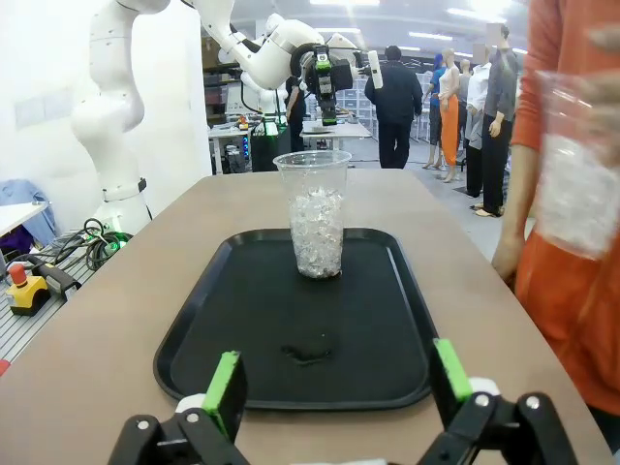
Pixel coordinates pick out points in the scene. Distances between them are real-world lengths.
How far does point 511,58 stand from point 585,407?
9.750ft

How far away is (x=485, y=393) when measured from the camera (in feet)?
0.301

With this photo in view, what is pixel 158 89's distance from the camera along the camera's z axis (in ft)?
5.453

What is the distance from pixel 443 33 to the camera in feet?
14.038

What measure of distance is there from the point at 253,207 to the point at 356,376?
0.464 m

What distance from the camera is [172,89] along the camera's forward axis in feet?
5.483

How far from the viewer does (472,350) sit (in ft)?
0.926

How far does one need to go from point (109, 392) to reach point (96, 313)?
0.147 m

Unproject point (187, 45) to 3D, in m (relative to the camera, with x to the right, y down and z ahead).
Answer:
(-0.602, -1.037, 1.577)

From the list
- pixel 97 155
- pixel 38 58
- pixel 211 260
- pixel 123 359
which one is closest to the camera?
pixel 123 359

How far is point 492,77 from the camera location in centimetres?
241.4

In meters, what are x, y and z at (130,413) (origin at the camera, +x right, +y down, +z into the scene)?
(-0.141, 0.139, 0.243)

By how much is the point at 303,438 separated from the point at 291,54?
0.738 m

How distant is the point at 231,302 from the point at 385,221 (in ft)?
0.962

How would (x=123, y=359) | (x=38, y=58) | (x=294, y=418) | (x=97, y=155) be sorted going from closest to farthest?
1. (x=294, y=418)
2. (x=123, y=359)
3. (x=97, y=155)
4. (x=38, y=58)

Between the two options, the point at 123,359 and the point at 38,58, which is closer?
the point at 123,359

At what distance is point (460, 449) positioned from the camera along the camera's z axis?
6.8 cm

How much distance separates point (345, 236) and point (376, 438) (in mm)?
340

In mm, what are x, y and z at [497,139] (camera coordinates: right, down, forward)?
(1670, -891, 2632)

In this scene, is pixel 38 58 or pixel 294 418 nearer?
pixel 294 418

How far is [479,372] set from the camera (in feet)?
0.845

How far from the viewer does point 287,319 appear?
0.350 metres
